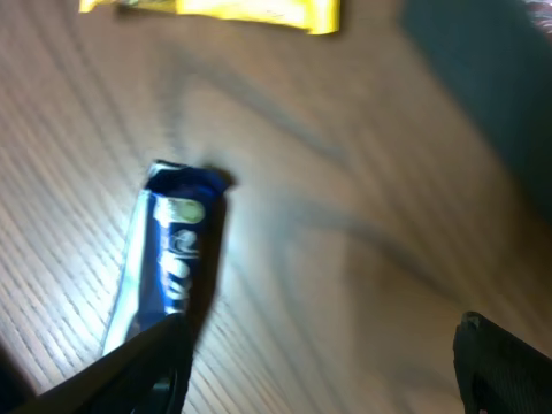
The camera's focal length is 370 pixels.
Tell me how far the end effector's fingertips are from the blue bar at (173, 271). Answer in a sentence.
Answer:
It measures 101 millimeters.
